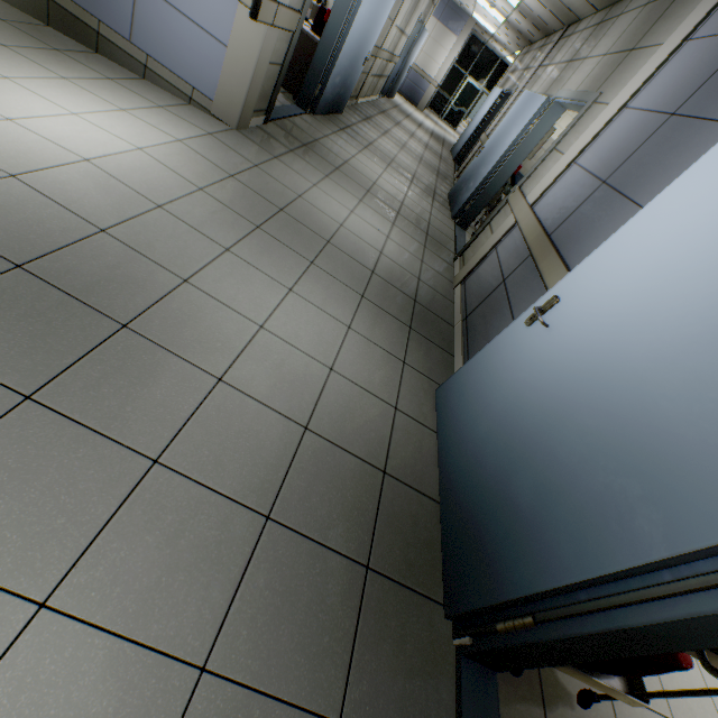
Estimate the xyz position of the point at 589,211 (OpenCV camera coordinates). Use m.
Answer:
(1.66, -1.07, 2.59)

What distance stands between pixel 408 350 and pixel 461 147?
1032 centimetres

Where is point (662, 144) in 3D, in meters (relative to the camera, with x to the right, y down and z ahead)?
(1.92, -1.36, 2.27)

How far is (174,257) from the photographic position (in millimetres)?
2166

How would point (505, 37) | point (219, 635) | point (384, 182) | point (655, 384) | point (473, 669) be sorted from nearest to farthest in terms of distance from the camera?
point (219, 635) → point (655, 384) → point (473, 669) → point (384, 182) → point (505, 37)

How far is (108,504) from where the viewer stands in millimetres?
1247

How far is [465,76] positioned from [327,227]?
740 inches

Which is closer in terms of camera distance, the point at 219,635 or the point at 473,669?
the point at 219,635

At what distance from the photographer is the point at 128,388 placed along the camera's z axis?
1.53 metres

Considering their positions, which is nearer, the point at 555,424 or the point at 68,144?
the point at 555,424

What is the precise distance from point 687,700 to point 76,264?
13.6 ft

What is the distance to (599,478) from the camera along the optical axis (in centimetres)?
129

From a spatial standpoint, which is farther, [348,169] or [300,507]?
[348,169]

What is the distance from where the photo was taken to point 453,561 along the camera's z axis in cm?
170

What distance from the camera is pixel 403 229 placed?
4.67 metres

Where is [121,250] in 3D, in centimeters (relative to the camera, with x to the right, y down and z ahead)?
(-131, -60, 199)

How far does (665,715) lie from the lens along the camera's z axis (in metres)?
1.95

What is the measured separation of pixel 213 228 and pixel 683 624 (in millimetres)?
2995

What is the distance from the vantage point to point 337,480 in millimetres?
1786

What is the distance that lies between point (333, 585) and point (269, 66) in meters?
4.68

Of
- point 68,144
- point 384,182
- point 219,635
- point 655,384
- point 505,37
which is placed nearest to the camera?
point 219,635

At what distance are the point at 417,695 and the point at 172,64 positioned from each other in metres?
5.25

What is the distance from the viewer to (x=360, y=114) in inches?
314
